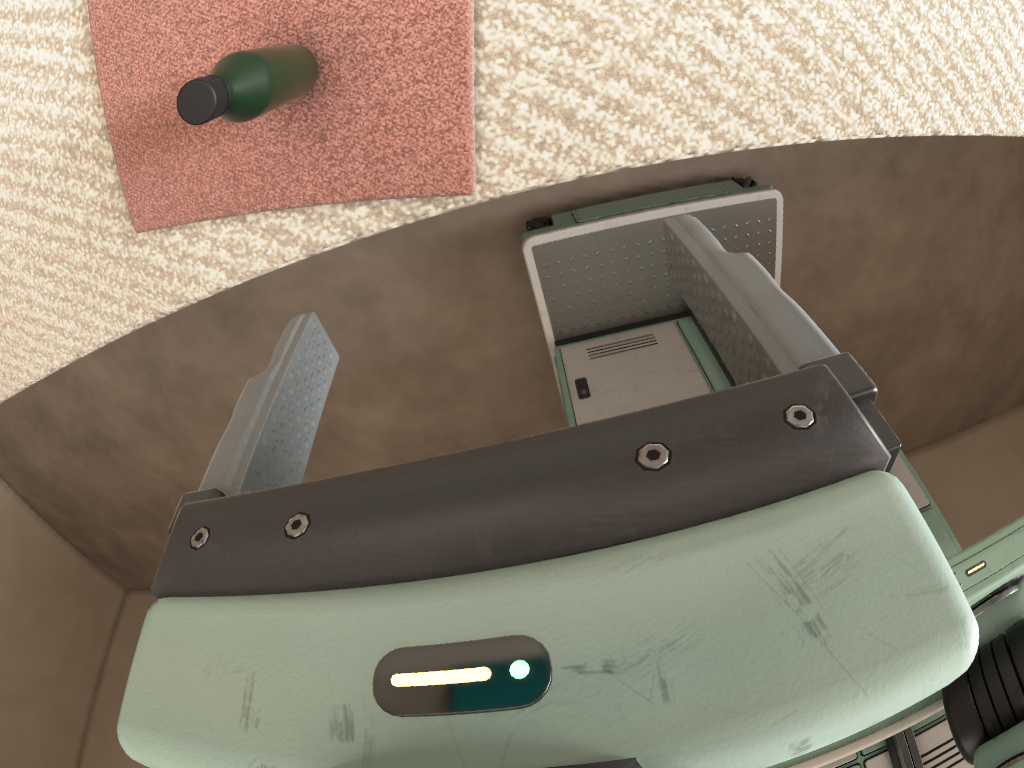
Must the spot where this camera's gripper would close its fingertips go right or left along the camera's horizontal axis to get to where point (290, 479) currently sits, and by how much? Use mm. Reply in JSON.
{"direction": "left", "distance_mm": 49}

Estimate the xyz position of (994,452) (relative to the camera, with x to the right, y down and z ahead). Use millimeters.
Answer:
(2354, 334, 1603)

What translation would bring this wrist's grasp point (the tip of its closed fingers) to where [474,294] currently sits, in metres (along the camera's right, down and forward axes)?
(-0.085, -0.191, 1.059)

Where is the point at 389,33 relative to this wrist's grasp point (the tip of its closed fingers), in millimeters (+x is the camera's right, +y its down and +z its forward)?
(-70, -192, 104)

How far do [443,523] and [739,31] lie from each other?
37.3 centimetres

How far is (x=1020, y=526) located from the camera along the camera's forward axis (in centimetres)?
29.0

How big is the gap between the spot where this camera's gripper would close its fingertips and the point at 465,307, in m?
1.099

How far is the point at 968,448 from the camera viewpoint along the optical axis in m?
1.684

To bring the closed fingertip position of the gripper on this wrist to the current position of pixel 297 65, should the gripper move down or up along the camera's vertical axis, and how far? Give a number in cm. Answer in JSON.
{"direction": "up", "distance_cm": 15.4}

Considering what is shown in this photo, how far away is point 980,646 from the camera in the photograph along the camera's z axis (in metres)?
0.293

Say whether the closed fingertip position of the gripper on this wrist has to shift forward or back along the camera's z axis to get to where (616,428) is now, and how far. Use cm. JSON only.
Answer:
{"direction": "back", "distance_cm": 8.5}

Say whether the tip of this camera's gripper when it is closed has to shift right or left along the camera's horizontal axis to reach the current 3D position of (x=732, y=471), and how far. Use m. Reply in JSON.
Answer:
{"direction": "right", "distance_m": 0.033}

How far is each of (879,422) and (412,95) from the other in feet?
1.039

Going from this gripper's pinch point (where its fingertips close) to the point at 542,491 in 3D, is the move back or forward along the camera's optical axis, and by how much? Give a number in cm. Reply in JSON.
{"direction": "back", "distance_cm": 8.9}

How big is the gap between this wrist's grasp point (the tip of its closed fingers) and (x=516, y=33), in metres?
0.231

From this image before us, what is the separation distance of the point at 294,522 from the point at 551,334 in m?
1.054

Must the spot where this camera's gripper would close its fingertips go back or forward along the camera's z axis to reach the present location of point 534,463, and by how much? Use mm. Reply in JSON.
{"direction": "back", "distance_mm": 85}

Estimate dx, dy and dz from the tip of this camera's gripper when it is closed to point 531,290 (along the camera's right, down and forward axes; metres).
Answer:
(0.055, -0.201, 1.061)

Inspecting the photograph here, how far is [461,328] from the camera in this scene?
127.1 cm

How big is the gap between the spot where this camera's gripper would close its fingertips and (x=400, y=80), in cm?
21.9
